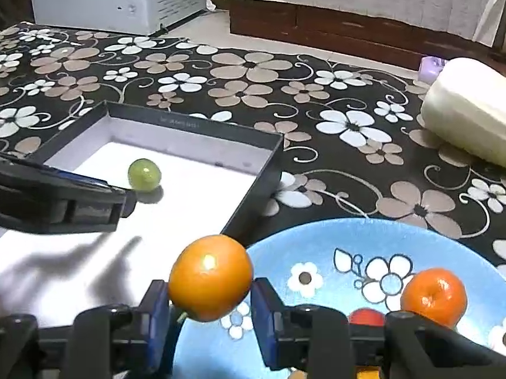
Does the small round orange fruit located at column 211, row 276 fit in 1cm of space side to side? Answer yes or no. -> No
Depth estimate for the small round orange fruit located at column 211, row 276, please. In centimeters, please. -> The z-distance from the camera to the small round orange fruit located at column 211, row 276 is 13.5cm.
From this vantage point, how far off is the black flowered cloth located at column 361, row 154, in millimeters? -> The black flowered cloth located at column 361, row 154 is at a depth of 385mm.
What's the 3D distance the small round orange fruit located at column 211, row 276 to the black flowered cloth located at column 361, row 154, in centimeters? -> In the real scene, the small round orange fruit located at column 211, row 276 and the black flowered cloth located at column 361, row 154 are separated by 29.3cm, point to point.
